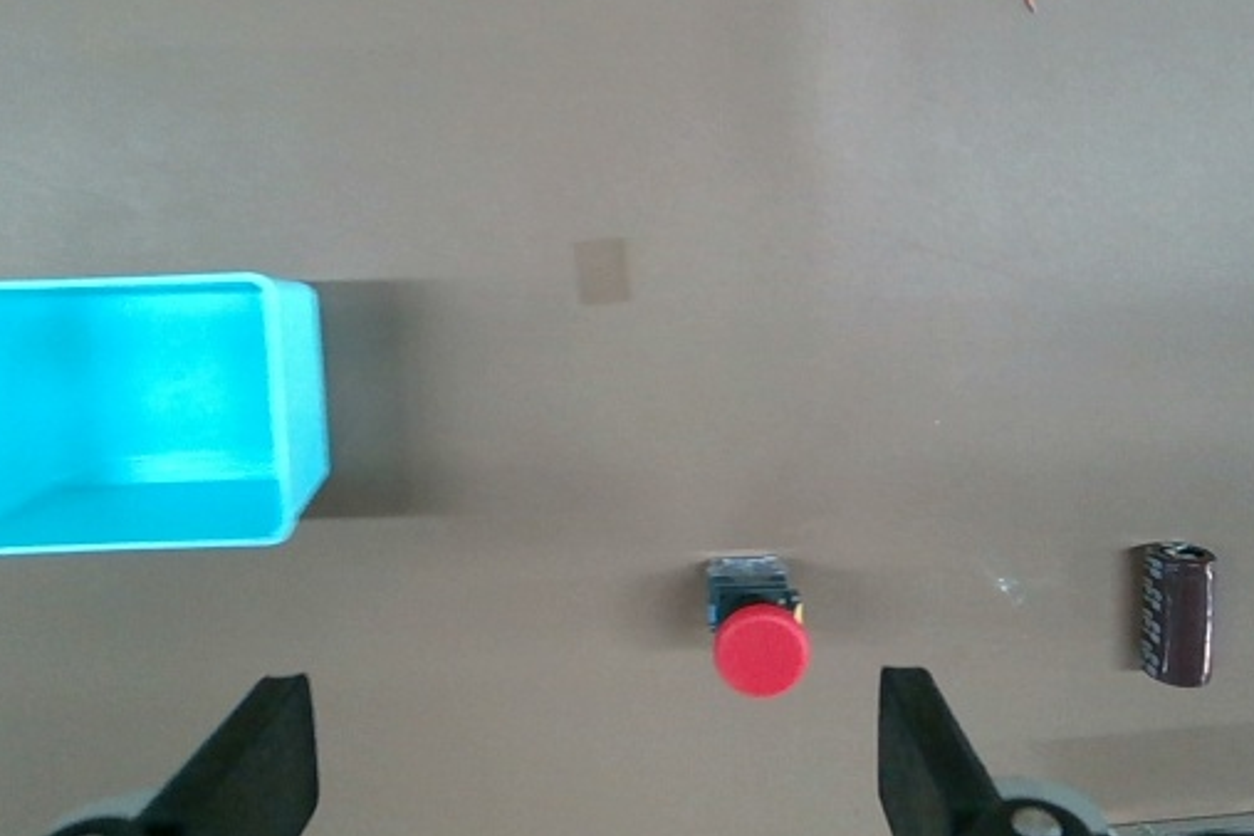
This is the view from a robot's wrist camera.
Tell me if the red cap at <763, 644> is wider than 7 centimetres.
no
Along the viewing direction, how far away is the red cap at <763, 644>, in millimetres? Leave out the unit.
379
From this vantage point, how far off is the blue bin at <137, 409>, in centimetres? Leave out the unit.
44.2
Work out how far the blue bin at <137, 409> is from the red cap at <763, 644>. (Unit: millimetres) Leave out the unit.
303
